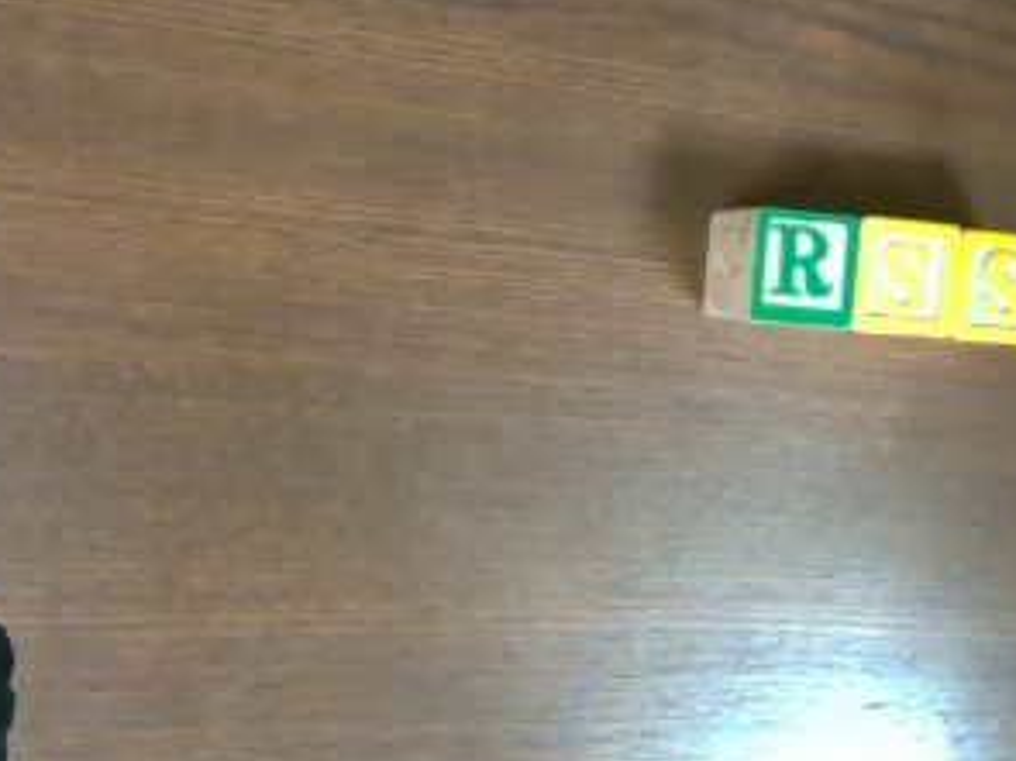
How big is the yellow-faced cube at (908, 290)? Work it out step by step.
Physical size ≈ 3.0 cm
Edges: (906, 336), (911, 222)
Size in the image = √((911 - 906)² + (336 - 222)²) = 114 px
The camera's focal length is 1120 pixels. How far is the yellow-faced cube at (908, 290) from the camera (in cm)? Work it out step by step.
Depth = focal length × physical size / size in the image = 1120 × 3.0 / 114 = 29.5 cm
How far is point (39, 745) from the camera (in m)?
0.277
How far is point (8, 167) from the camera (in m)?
0.271
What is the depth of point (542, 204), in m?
0.305
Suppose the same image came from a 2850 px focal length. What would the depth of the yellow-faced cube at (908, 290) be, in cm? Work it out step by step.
Depth = focal length × physical size / size in the image = 2850 × 3.0 / 114 = 75.0 cm
